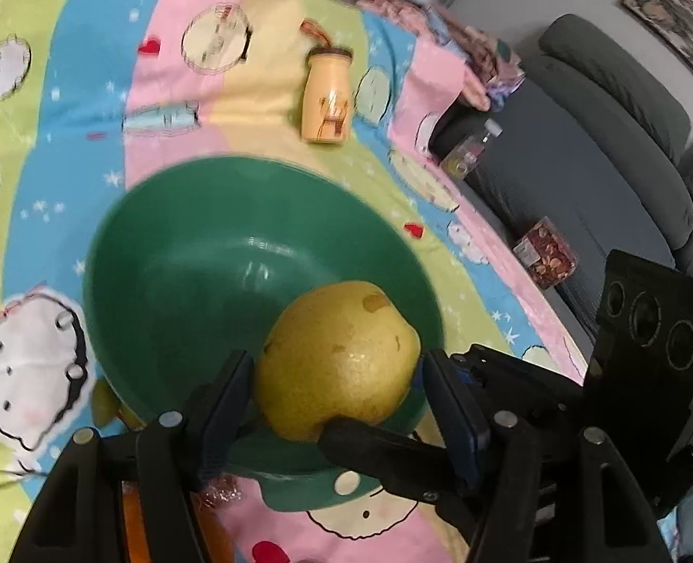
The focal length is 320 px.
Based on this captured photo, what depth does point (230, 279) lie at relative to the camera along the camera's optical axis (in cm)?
23.3

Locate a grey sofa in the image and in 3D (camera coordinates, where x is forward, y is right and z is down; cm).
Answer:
[604, 166], at (57.0, 63.9, -27.8)

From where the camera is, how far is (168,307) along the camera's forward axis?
0.623ft

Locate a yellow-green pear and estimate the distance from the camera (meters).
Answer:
(335, 350), 0.103 meters

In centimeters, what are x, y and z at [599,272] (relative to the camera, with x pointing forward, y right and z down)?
(54.8, 55.3, -1.5)

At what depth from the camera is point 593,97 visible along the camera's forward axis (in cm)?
57.8

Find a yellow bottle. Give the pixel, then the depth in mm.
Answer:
(328, 98), 375 mm

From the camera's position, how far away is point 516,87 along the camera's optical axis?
2.058 feet

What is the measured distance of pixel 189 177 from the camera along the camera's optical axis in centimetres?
18.4

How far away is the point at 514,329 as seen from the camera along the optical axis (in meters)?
0.394

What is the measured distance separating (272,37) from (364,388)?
17.35 inches

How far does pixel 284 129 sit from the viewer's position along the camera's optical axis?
0.415m

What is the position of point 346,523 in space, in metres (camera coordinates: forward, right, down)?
(0.164, 0.001, 0.155)

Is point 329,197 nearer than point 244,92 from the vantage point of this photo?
Yes

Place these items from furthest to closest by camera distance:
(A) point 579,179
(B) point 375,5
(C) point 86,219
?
(A) point 579,179 > (B) point 375,5 > (C) point 86,219

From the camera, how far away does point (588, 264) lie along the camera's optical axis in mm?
558

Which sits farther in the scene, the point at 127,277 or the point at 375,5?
the point at 375,5

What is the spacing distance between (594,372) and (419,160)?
569mm

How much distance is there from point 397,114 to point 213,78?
373 millimetres

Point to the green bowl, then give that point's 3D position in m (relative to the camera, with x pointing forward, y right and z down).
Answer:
[182, 272], at (0.210, -0.117, -0.006)

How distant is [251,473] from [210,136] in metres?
0.359
